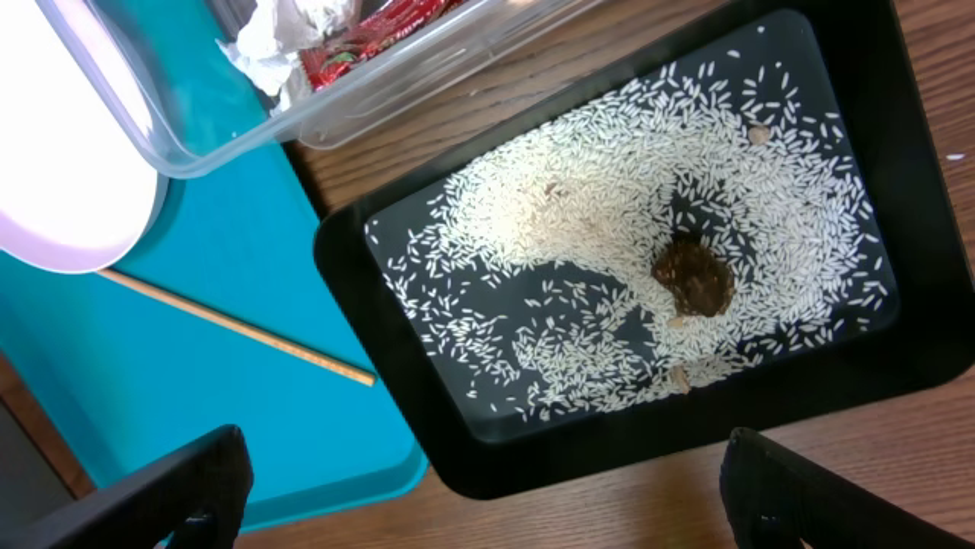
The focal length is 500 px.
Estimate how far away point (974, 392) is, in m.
0.250
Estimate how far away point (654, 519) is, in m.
0.315
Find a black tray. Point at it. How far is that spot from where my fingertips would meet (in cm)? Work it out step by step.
Where the fingertips would meet: pixel (482, 454), depth ~ 9.5 cm
Black tray: pixel (908, 357), depth ~ 24.2 cm
Ahead = object depth - fingertip depth = 24.2 - 9.5 = 14.7 cm
Right of the fingertips ~ 21.1 cm
Down from the fingertips ~ 0.7 cm
Distance = sqrt(ahead**2 + right**2 + down**2) = sqrt(14.7**2 + 21.1**2 + 0.7**2) = 25.7 cm
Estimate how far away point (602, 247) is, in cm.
26.7
